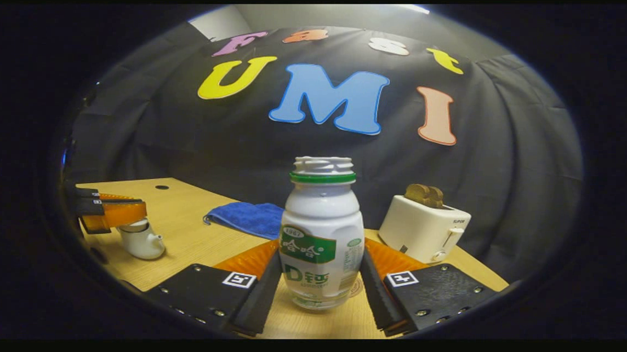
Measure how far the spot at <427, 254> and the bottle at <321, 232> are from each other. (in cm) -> 33.1 centimeters
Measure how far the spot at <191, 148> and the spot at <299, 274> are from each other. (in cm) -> 70.9 centimeters
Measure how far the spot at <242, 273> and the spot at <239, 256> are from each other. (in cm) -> 3.3 centimeters
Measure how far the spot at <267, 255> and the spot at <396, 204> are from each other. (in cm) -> 39.8 centimeters
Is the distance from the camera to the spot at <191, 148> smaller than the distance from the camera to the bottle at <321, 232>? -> no
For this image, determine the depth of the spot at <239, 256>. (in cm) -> 9.8 centimeters
